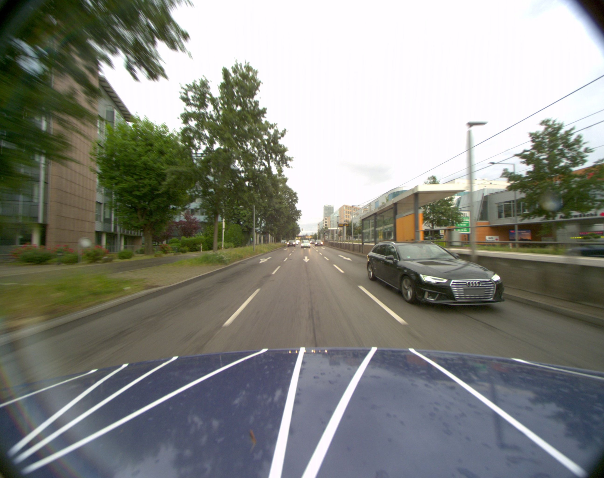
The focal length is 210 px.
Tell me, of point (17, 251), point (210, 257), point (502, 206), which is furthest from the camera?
point (502, 206)

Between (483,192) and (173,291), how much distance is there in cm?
5912

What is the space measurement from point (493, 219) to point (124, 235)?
225ft

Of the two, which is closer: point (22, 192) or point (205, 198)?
point (22, 192)

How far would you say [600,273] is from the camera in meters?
4.12

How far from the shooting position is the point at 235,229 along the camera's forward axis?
1562 inches

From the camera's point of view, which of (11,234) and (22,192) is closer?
(22,192)

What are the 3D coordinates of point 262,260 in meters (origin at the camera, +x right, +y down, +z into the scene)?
(-3.43, 1.58, 17.90)

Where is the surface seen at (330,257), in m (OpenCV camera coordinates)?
(2.42, 1.41, 18.64)

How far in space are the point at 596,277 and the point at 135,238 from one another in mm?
48689

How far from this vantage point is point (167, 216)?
67.1 ft

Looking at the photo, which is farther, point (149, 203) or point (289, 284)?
point (149, 203)

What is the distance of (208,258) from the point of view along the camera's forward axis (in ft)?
45.5

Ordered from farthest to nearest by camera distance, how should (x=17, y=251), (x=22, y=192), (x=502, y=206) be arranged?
(x=502, y=206) → (x=17, y=251) → (x=22, y=192)

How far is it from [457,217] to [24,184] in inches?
1958

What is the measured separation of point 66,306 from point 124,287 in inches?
102

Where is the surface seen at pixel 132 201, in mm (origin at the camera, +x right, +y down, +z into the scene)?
(-14234, -3325, 17656)

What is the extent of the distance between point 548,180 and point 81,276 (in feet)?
120

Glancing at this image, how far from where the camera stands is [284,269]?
1206cm

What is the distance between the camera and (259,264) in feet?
48.6

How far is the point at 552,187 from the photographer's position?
21257mm

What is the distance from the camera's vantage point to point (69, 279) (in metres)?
5.82

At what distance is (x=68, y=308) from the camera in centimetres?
491
